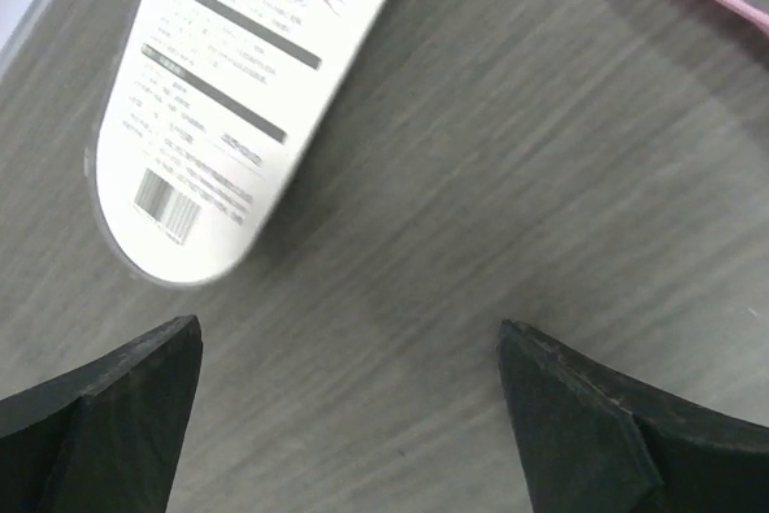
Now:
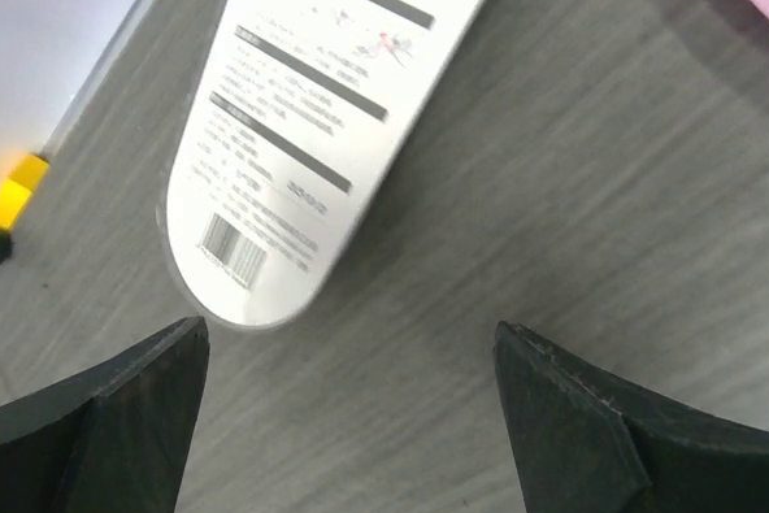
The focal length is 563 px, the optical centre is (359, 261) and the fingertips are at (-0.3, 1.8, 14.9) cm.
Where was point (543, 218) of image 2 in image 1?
[475, 168]
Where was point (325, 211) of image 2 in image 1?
[260, 162]
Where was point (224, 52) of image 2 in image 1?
[155, 3]
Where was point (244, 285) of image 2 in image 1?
[178, 240]
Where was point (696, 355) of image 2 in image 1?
[617, 294]
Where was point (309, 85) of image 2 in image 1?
[243, 34]
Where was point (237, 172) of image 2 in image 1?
[169, 125]
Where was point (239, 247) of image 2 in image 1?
[172, 203]
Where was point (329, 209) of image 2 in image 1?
[264, 160]
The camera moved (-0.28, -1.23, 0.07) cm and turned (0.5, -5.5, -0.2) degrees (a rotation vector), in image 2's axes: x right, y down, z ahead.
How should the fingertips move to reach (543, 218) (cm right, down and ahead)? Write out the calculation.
In image 1: (475, 168)
Lens distortion: small
Without the rotation = (475, 168) rotated by (-0.5, 5.5, 0.2) degrees = (533, 171)
Disparity in y = 171 - 218 = -47 px
Pixels from centre = 171 - 261 = -90 px
Depth = (focal length * move down - pixels from centre * move ahead) / disparity = (563 * (-1.23) - (-90) * 0.07) / (-47) = (-692.49 - (-6.3)) / (-47) = -686.19 / (-47) = 14.6 cm
Right of the camera = (x - centre x) * depth / focal length = (543 - 359) * 14.6 / 563 = 4.8 cm
Down from the camera = (y - centre y) * depth / focal length = (218 - 261) * 14.6 / 563 = -1.1 cm
From the fingertips = (right, down, depth) - fingertips = (4.8, -1.1, 14.6) - (-0.3, 1.8, 14.9) = (5.1, -2.9, -0.3) cm
If I closed now, would that point be between the fingertips? no
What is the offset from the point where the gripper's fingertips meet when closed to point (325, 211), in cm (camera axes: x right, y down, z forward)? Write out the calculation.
In image 1: (260, 162)
Lens distortion: small
Without the rotation = (260, 162) rotated by (-0.5, 5.5, 0.2) degrees = (315, 168)
Disparity in y = 168 - 211 = -43 px
Pixels from centre = 168 - 261 = -93 px
Depth = (focal length * move down - pixels from centre * move ahead) / disparity = (563 * (-1.23) - (-93) * 0.07) / (-43) = (-692.49 - (-6.51)) / (-43) = -685.98 / (-43) = 16.0 cm
Right of the camera = (x - centre x) * depth / focal length = (325 - 359) * 16.0 / 563 = -1.0 cm
Down from the camera = (y - centre y) * depth / focal length = (211 - 261) * 16.0 / 563 = -1.4 cm
From the fingertips = (right, down, depth) - fingertips = (-1.0, -1.4, 16.0) - (-0.3, 1.8, 14.9) = (-0.7, -3.2, 1.1) cm
If I closed now, would that point be between the fingertips? no
